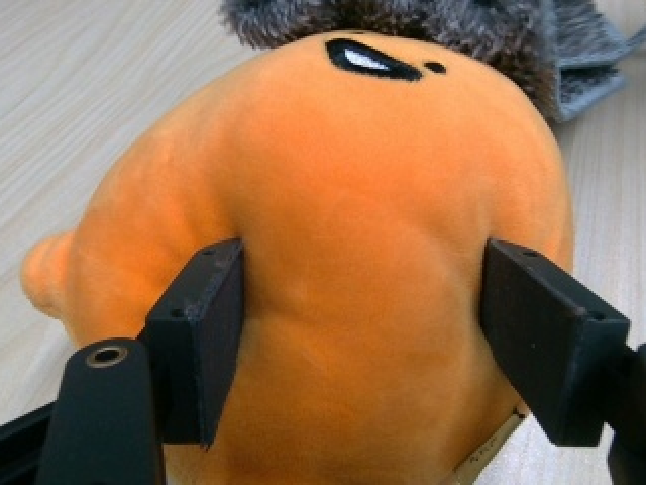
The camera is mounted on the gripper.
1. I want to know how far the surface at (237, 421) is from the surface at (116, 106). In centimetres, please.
22.3 centimetres
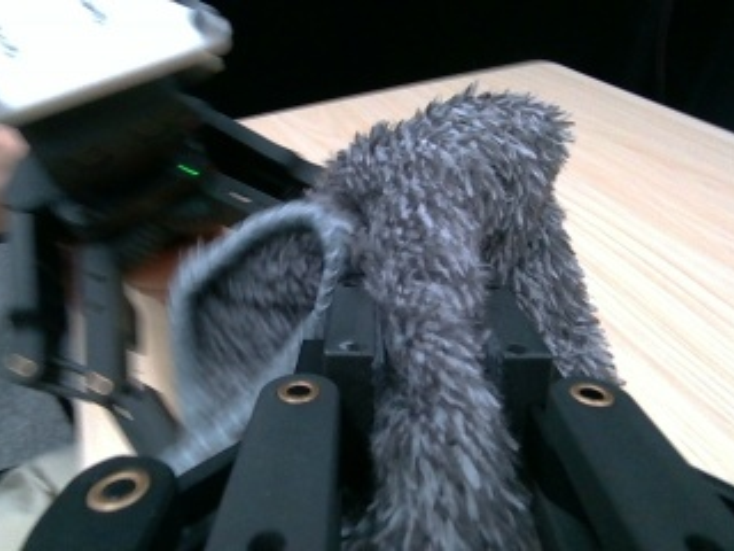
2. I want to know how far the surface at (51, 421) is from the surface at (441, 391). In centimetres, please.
127.2 centimetres
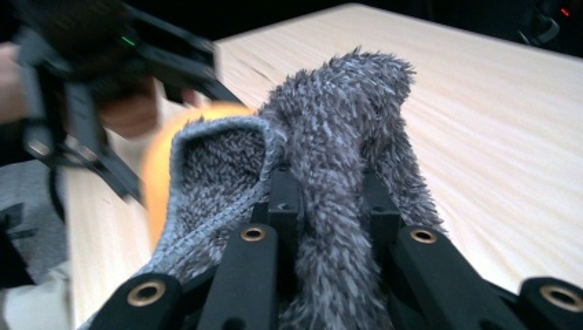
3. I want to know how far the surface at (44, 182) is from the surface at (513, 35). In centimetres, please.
229.4 centimetres
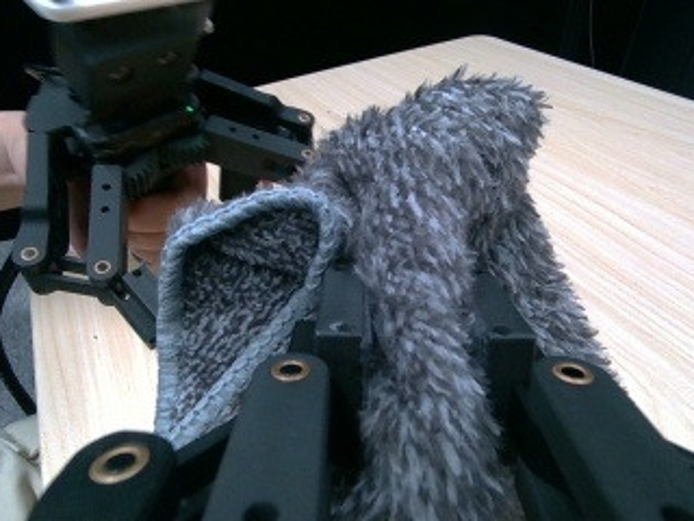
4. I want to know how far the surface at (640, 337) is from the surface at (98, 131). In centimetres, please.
27.2 centimetres
